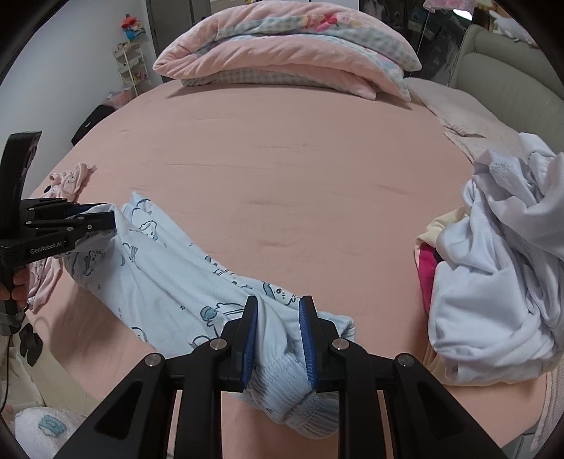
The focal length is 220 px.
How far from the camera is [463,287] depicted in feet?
0.26

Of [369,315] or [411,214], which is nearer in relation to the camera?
[369,315]

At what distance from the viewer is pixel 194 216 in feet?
0.84

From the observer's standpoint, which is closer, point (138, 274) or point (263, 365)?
point (263, 365)

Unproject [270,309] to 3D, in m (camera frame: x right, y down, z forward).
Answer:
(-0.006, 0.039, 0.126)

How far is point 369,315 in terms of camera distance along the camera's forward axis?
0.575 ft

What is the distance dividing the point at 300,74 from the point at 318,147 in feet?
1.44

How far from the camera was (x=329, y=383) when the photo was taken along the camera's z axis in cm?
6.2

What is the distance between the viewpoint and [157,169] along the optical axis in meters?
0.33

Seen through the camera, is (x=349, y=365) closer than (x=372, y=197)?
Yes

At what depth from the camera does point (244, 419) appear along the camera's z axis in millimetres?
128

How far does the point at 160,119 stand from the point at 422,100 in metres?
0.93

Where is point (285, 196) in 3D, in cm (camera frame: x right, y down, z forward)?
(0.5, -5.9, 26.7)

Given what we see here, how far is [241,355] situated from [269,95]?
0.66m

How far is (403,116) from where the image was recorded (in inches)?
17.50

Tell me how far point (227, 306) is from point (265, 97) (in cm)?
59.8

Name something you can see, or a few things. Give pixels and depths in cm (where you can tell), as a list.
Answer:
- pink bed (299,176): 28.9 cm
- pink printed garment (68,180)

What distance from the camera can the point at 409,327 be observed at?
16.3 centimetres
